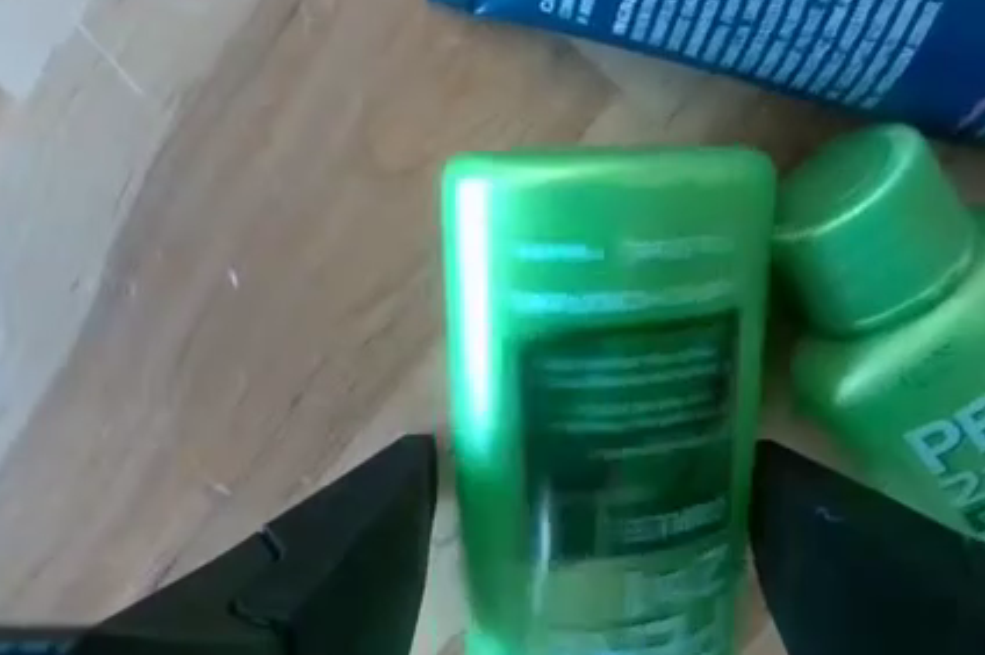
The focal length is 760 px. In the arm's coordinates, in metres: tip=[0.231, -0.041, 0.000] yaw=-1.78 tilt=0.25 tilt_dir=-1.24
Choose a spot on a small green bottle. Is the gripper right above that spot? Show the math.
Small green bottle: pixel (607, 393)
Where the gripper would land: (585, 483)
Offset right in the image ≈ -0.008 m (measured parallel to the ground, though from here the point appears right of the landing spot)
Offset up in the image ≈ 0.022 m
Image right, in the arm's axes = (cos(yaw), sin(yaw)) = (cos(-1.78), sin(-1.78)) = (-0.208, -0.978)
Image up, in the arm's axes = (-sin(yaw), cos(yaw)) = (0.978, -0.208)
Move = offset right · image right + offset up · image up = -0.008 · (-0.208, -0.978) + 0.022 · (0.978, -0.208) = (0.023, 0.003) m
New position = tip + move = (0.231, -0.041) + (0.023, 0.003) = (0.254, -0.038) m
Length of the move = √(0.023² + 0.003²) = 0.023 m
Lined up (within 0.02 m)? 0.023 ≥ 0.02, so no
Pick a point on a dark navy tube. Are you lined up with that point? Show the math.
Dark navy tube: pixel (816, 22)
Where the gripper would land: (585, 483)
Offset right in the image ≈ 0.016 m
Offset up in the image ≈ 0.059 m
Image right, in the arm's axes = (cos(yaw), sin(yaw)) = (cos(-1.78), sin(-1.78)) = (-0.208, -0.978)
Image up, in the arm's axes = (-sin(yaw), cos(yaw)) = (0.978, -0.208)
Move = offset right · image right + offset up · image up = 0.016 · (-0.208, -0.978) + 0.059 · (0.978, -0.208) = (0.054, -0.028) m
New position = tip + move = (0.231, -0.041) + (0.054, -0.028) = (0.285, -0.069) m
Length of the move = √(0.054² + (-0.028)²) = 0.061 m
Lined up (within 0.02 m)? 0.061 ≥ 0.02, so no
